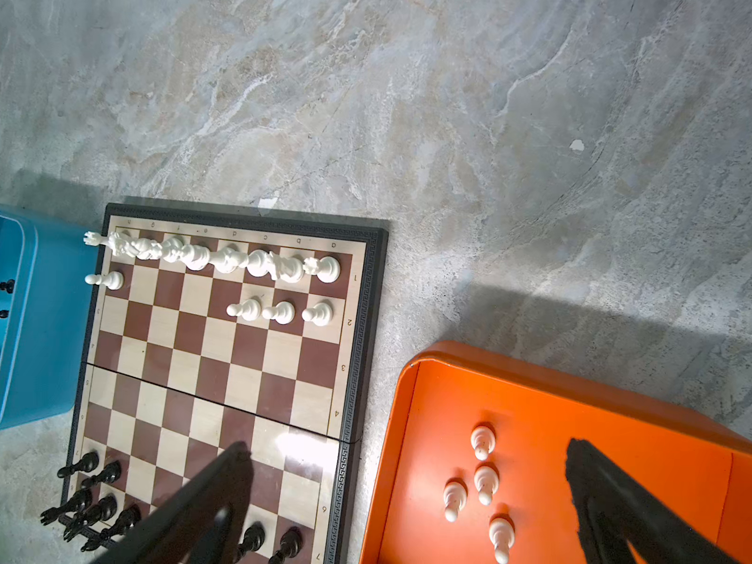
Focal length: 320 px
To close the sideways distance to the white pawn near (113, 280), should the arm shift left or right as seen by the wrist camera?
left
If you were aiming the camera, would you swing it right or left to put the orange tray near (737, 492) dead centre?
right
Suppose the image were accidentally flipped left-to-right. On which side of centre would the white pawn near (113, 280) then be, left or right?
right
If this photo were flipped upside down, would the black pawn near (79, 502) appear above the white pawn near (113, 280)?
yes
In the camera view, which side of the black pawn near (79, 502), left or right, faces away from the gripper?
left
